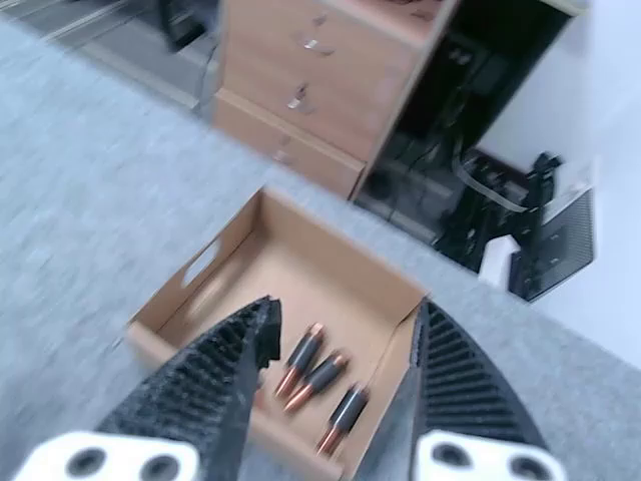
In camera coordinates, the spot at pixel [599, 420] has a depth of 17.3 in.
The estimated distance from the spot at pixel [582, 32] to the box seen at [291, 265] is 43.9 in.
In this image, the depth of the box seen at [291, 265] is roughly 18.1 in.
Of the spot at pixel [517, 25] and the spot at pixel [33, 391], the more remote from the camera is the spot at pixel [517, 25].
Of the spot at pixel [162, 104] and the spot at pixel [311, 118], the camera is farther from the spot at pixel [311, 118].
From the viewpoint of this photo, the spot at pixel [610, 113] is 45.6 in away.
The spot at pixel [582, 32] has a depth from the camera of 45.1 in.
